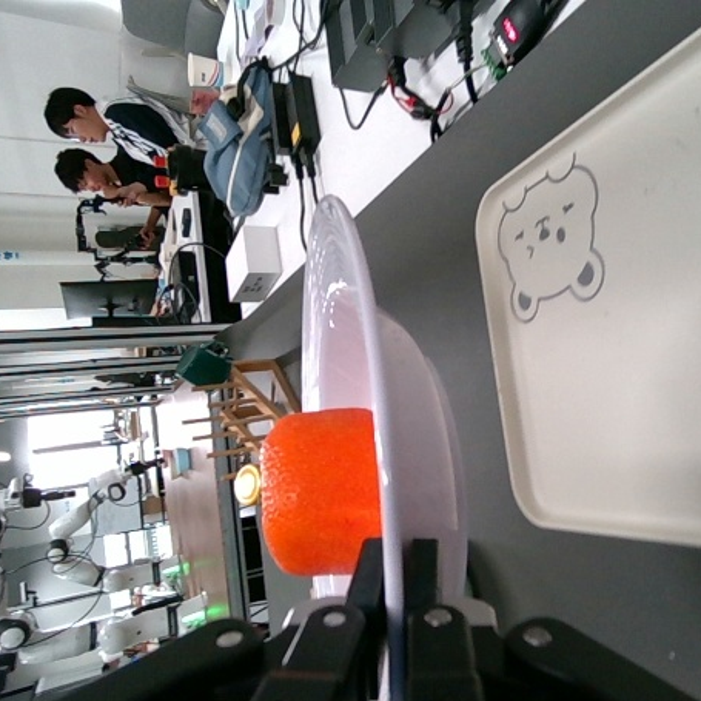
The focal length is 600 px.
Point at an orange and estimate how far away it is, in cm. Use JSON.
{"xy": [319, 473], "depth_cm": 20.9}
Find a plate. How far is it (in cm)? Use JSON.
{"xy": [425, 504], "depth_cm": 15.2}
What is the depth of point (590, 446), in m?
0.407
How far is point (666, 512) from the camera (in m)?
0.355
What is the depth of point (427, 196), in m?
0.587
